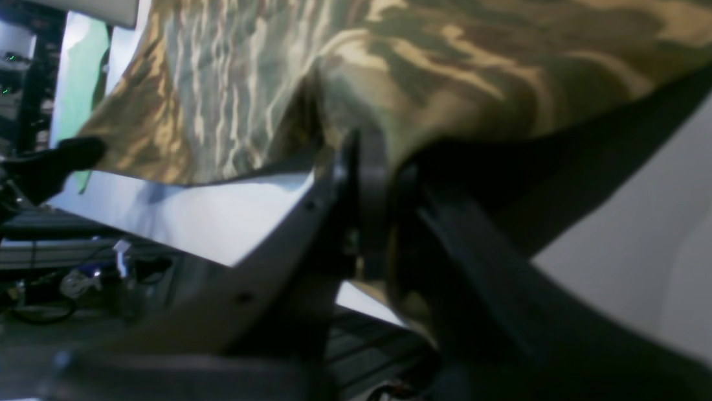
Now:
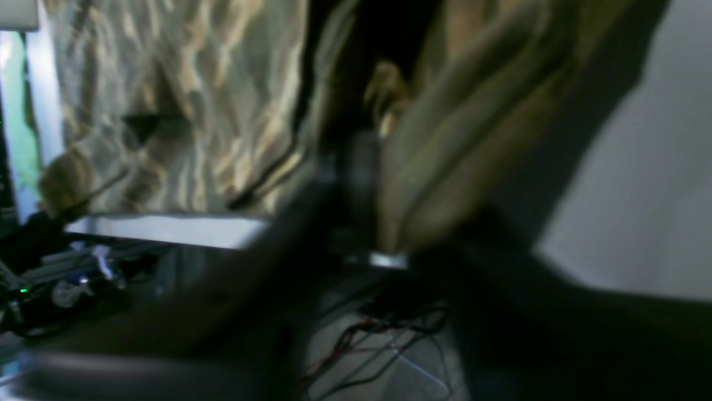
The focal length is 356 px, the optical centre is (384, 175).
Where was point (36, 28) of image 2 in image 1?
[132, 28]
